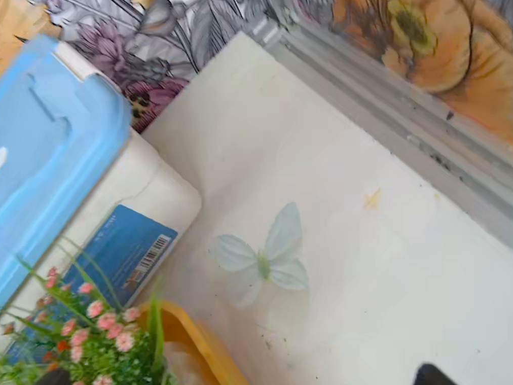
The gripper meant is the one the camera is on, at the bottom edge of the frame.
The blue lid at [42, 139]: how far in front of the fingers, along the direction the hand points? Depth-wise, along the approach, the blue lid at [42, 139] lies in front of the fingers by 0.217 m.
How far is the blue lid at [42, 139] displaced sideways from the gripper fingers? To be in line with the blue lid at [42, 139], the fingertips should slide 0.171 m to the left.
